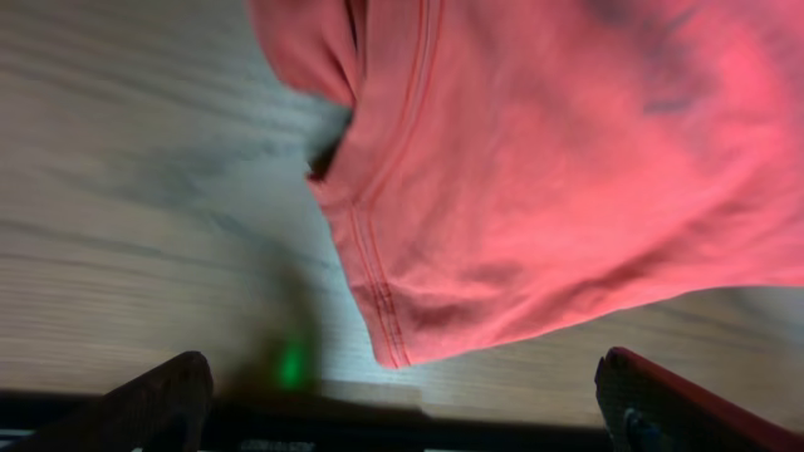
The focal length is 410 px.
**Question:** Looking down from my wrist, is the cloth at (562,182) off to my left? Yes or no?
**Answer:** No

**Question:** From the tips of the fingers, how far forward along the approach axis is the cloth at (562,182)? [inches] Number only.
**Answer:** 3.9

